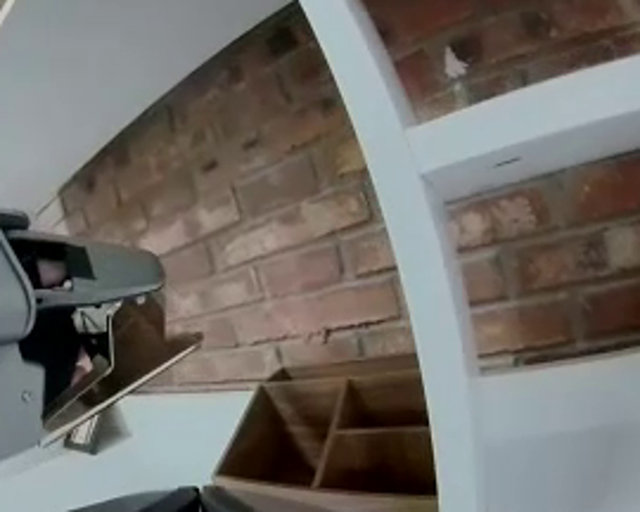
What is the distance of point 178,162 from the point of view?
0.529 m

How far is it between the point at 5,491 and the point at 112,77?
2.124 feet

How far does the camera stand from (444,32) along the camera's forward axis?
389mm

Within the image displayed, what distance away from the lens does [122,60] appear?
0.344 metres

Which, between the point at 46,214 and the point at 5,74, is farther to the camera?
the point at 46,214

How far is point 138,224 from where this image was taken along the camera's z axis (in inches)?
22.62

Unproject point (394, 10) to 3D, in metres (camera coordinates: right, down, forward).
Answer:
(0.099, -0.281, 0.400)

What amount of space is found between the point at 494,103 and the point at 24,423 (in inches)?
8.43

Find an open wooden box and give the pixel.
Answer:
(352, 423)

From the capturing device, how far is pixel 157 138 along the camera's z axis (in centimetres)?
53.9

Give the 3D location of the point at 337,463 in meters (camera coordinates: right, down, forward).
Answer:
(0.021, 0.158, 0.257)

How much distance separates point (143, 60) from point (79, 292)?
1.102ft

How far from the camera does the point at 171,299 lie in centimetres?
56.7

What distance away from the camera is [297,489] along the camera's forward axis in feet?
0.740

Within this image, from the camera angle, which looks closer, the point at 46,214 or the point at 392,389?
the point at 392,389

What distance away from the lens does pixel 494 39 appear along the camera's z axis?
37.3 cm

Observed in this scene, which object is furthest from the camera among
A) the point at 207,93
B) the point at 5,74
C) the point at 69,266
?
the point at 207,93

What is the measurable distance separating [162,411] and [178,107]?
0.493 m
